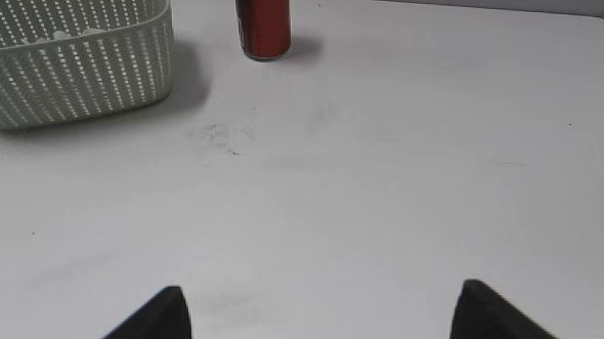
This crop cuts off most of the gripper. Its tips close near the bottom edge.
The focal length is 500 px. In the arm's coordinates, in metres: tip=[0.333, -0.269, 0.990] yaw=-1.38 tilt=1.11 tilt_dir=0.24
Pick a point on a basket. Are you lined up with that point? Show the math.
Basket: pixel (92, 74)
Spot straight below the gripper: below the image
Gap right in the image ≈ -0.207 m
Gap up in the image ≈ 0.321 m
Image right, in the arm's axes = (cos(yaw), sin(yaw)) = (cos(-1.38), sin(-1.38)) = (0.190, -0.982)
Image up, in the arm's axes = (-sin(yaw), cos(yaw)) = (0.982, 0.190)
Move = gap right · image right + gap up · image up = -0.207 · (0.190, -0.982) + 0.321 · (0.982, 0.190) = (0.276, 0.264) m
New position = tip + move = (0.333, -0.269) + (0.276, 0.264) = (0.609, -0.005) m
Distance to move = √(0.276² + 0.264²) = 0.382 m
Lined up (within 0.02 m)? 0.382 ≥ 0.02, so no
